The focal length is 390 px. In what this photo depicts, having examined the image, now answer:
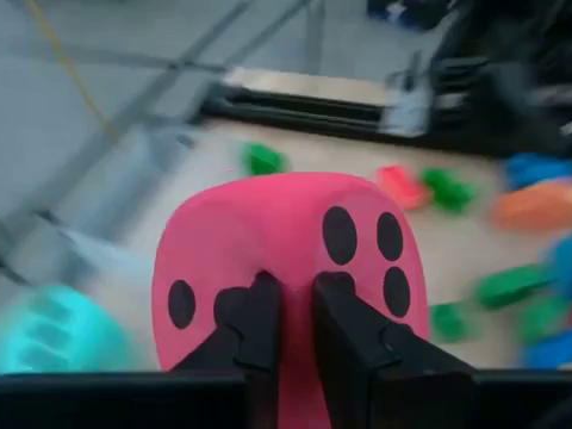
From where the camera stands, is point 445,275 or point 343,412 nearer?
point 343,412

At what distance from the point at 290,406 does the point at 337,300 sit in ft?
0.095

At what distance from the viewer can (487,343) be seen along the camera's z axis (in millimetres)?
366

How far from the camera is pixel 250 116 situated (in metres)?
0.647

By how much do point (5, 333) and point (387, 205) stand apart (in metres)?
0.300

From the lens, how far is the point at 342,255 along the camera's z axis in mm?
111

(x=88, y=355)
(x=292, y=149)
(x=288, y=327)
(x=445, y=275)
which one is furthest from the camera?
(x=292, y=149)

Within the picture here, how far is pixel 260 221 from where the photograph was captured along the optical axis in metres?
0.108

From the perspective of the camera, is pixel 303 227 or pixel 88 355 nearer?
pixel 303 227

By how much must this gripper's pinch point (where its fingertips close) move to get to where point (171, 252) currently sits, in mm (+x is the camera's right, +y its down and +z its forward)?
(-40, -8, 18)

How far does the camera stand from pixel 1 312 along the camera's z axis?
0.294 metres

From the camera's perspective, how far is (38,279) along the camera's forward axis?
353 mm

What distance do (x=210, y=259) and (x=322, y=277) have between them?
0.036 meters

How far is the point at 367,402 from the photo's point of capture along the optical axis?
6.2 cm

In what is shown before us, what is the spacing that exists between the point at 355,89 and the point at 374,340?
0.693m

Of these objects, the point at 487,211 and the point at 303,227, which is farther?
the point at 487,211

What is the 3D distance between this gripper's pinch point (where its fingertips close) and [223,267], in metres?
0.021

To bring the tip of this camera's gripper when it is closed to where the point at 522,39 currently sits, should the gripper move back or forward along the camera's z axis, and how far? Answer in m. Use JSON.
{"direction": "forward", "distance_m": 0.219}

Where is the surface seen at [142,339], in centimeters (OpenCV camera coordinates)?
(-14.1, 12.2, 36.6)

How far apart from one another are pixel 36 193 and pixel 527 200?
6.599ft

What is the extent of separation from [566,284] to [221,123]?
1.661 feet

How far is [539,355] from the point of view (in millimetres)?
335

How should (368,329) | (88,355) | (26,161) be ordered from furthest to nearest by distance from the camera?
(26,161) → (88,355) → (368,329)

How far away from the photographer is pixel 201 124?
645mm

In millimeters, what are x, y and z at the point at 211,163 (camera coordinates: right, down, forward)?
(-110, -74, 559)

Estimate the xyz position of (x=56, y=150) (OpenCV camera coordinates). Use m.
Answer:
(-1.278, -0.356, 2.042)

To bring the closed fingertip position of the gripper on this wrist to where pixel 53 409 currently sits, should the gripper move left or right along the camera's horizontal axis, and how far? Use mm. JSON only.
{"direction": "left", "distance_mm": 23}
